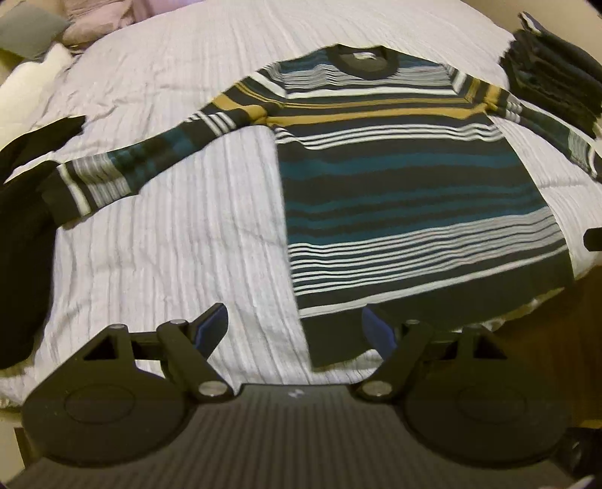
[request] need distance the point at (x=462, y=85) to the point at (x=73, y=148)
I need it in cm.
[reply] 85.6
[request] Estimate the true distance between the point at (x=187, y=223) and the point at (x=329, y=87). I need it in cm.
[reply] 34.8
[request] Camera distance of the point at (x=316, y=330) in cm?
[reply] 28.6
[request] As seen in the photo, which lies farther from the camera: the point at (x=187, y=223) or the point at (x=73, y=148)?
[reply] point at (x=73, y=148)
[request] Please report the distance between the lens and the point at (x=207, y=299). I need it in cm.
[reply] 30.5
